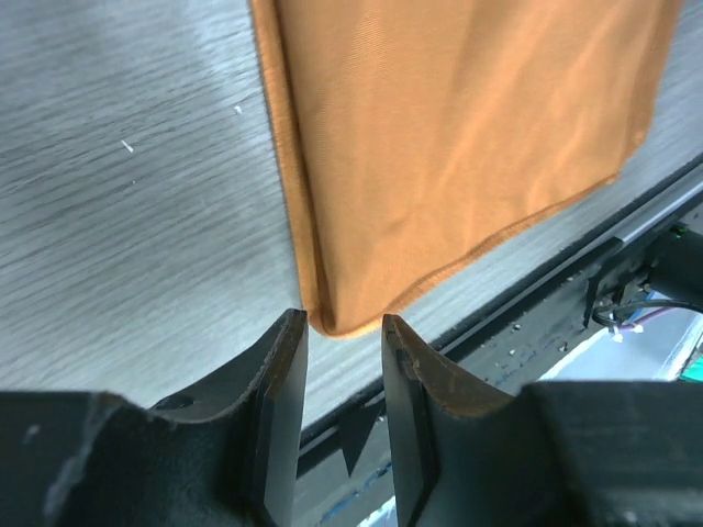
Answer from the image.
Q: I'd like the distance from the camera to pixel (x=620, y=26). Reply in plain English.
A: Close to 8.9 inches.
Q: Pixel (x=448, y=258) or pixel (x=399, y=86), which one's closer? Reply in plain English.
A: It's pixel (x=399, y=86).
Q: Quick check: how far is pixel (x=591, y=189) from pixel (x=290, y=172)? Reply in plain English.
A: I'd say 9.0 inches.
